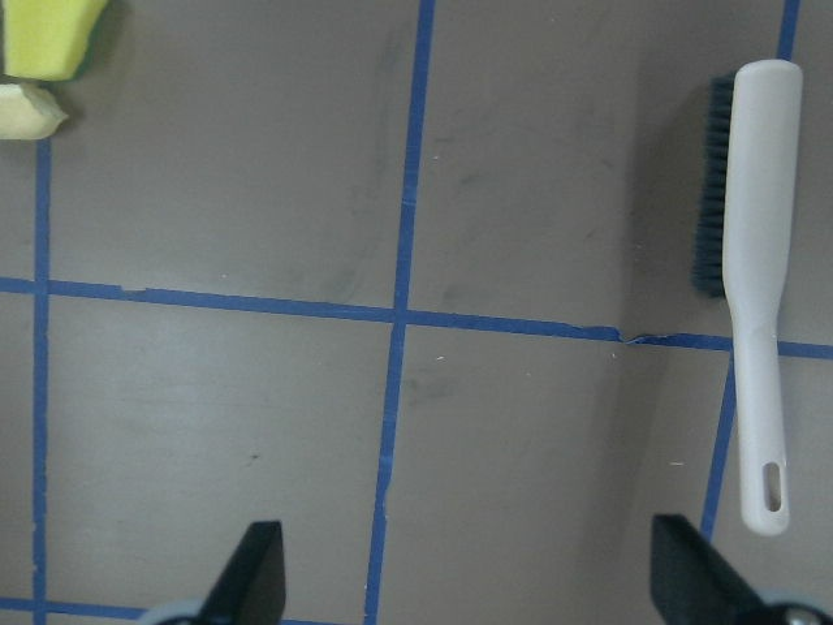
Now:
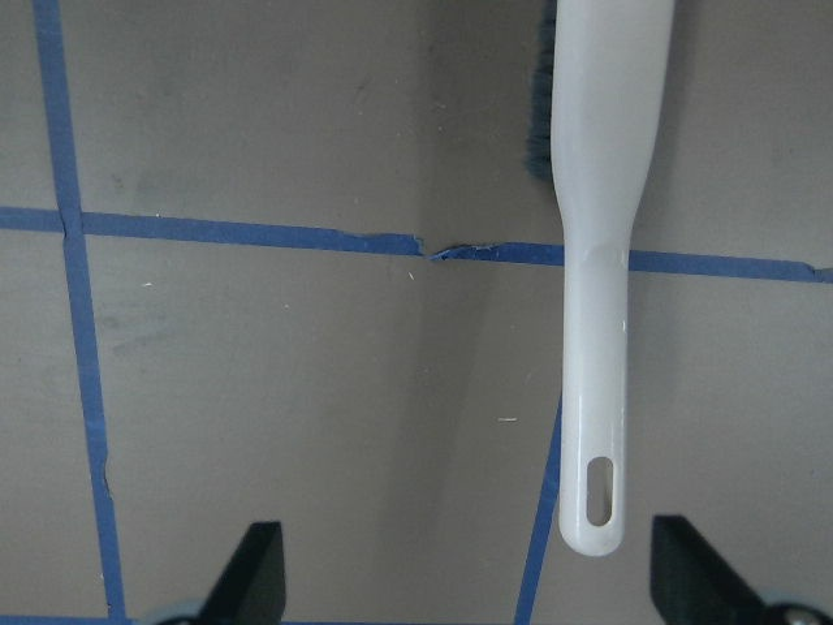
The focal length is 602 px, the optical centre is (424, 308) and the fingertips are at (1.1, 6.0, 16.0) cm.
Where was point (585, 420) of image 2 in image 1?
[758, 436]
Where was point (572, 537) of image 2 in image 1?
[754, 520]
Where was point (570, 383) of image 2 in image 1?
[745, 414]
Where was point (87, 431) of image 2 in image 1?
[380, 464]
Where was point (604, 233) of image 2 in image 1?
[761, 316]
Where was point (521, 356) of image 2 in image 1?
[686, 414]
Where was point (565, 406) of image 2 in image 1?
[741, 431]
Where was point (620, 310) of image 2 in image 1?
[775, 367]
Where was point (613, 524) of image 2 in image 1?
[783, 510]
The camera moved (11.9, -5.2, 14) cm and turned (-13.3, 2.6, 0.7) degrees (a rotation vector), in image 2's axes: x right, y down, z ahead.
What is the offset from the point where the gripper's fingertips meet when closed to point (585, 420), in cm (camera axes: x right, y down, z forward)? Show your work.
In image 1: (758, 436)
Lens distortion: small
Corrected for the turn = (758, 436) rotated by (13.3, -2.6, -0.7) degrees = (717, 289)
Parallax in x = 717 − 585 = 132 px
Pixels from centre = 717 − 424 = 293 px
Depth = (focal length × move right − pixels from centre × move ahead) ÷ parallax = (602 × 11.9 − 293 × 14) ÷ 132 = (7163.8 − 4102) ÷ 132 = 3061.8 ÷ 132 = 23.2 cm
Right of the camera = (x − centre x) × depth ÷ focal length = (585 − 424) × 23.2 ÷ 602 = 6.2 cm
Down from the camera = (y − centre y) × depth ÷ focal length = (420 − 308) × 23.2 ÷ 602 = 4.3 cm
Offset = (right, down, depth) − fingertips = (6.2, 4.3, 23.2) − (1.1, 6.0, 16.0) = (5.1, -1.7, 7.2) cm
Between the fingers? no
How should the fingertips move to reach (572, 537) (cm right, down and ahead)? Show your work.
In image 1: (754, 520)
Lens distortion: small
Corrected for the turn = (754, 520) rotated by (13.3, -2.6, -0.7) degrees = (705, 366)
Parallax in y = 366 − 537 = -171 px
Pixels from centre = 366 − 308 = 58 px
Depth = (focal length × move down − pixels from centre × move ahead) ÷ parallax = (602 × (-5.2) − 58 × 14) ÷ (-171) = (-3130.4 − 812) ÷ (-171) = -3942.4 ÷ (-171) = 23.1 cm
Right of the camera = (x − centre x) × depth ÷ focal length = (572 − 424) × 23.1 ÷ 602 = 5.7 cm
Down from the camera = (y − centre y) × depth ÷ focal length = (537 − 308) × 23.1 ÷ 602 = 8.8 cm
Offset = (right, down, depth) − fingertips = (5.7, 8.8, 23.1) − (1.1, 6.0, 16.0) = (4.6, 2.8, 7.1) cm
Between the fingers? no
